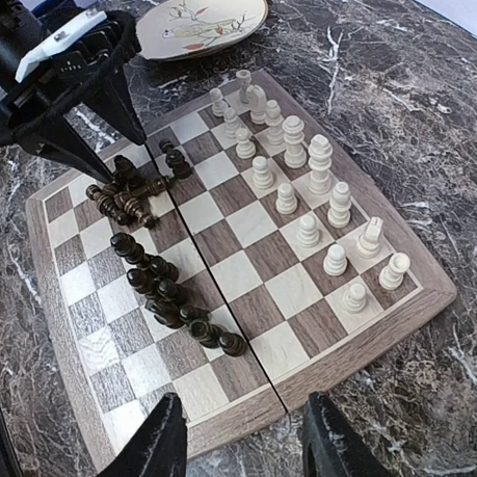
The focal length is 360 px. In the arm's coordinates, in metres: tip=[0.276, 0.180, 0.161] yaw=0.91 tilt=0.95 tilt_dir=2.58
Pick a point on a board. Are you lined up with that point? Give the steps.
Board: pixel (263, 285)
Where the gripper would land if lowered vertically: (274, 406)
Offset right in the picture: about -0.005 m
Offset up in the picture: about 0.083 m
Picture right, in the arm's axes = (cos(yaw), sin(yaw)) = (cos(0.91), sin(0.91)) = (0.614, 0.790)
Picture up, in the arm's axes = (-sin(yaw), cos(yaw)) = (-0.790, 0.614)
Move = offset right * picture right + offset up * picture up = -0.005 * (0.614, 0.790) + 0.083 * (-0.790, 0.614) = (-0.069, 0.047) m
New position = tip + move = (0.276, 0.180) + (-0.069, 0.047) = (0.207, 0.227) m
Distance to move = sqrt((-0.069)^2 + 0.047^2) = 0.083 m
Lined up (within 0.02 m)? 0.083 >= 0.02, so no
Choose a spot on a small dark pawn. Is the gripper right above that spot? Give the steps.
Small dark pawn: pixel (165, 269)
Where the gripper would land if lowered vertically: (274, 406)
Offset right in the picture: about -0.071 m
Offset up in the picture: about 0.091 m
Picture right, in the arm's axes = (cos(yaw), sin(yaw)) = (cos(0.91), sin(0.91)) = (0.614, 0.790)
Picture up, in the arm's axes = (-sin(yaw), cos(yaw)) = (-0.790, 0.614)
Move = offset right * picture right + offset up * picture up = -0.071 * (0.614, 0.790) + 0.091 * (-0.790, 0.614) = (-0.115, 0.000) m
New position = tip + move = (0.276, 0.180) + (-0.115, 0.000) = (0.161, 0.180) m
Distance to move = sqrt((-0.115)^2 + 0.000^2) = 0.115 m
Lined up (within 0.02 m)? 0.115 >= 0.02, so no
